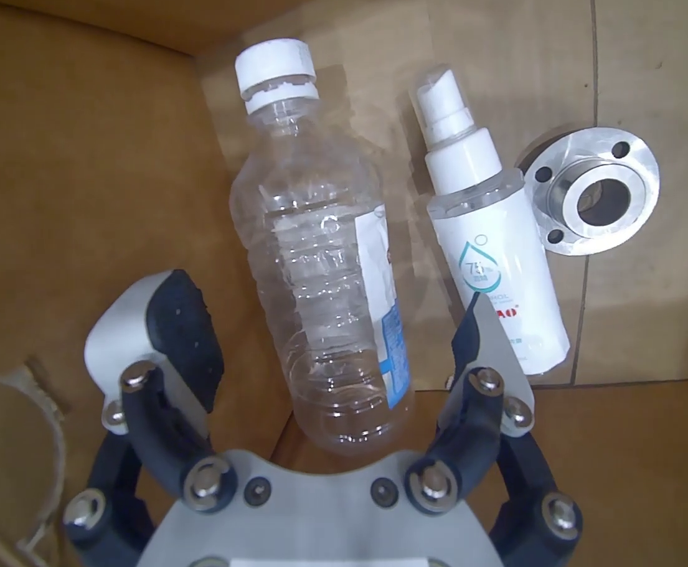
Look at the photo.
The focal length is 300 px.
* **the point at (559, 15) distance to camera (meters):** 0.11
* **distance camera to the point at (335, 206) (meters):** 0.11
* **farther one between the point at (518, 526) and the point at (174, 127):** point at (174, 127)
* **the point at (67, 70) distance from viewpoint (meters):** 0.09
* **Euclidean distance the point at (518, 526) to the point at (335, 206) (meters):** 0.10
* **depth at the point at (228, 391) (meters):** 0.15
